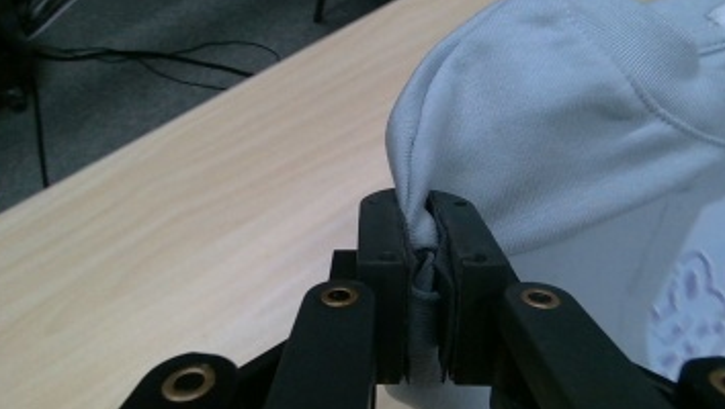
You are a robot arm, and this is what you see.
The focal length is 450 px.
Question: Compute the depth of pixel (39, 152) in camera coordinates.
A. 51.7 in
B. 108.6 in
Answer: A

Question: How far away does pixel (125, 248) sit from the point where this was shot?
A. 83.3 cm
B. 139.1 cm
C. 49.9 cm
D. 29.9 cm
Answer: D

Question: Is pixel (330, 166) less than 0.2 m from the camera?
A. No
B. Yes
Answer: A

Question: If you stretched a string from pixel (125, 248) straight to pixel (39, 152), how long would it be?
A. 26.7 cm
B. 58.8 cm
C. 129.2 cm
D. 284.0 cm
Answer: C

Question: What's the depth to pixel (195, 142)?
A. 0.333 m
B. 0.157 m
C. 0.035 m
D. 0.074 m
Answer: A

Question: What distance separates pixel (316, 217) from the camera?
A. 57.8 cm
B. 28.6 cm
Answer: B

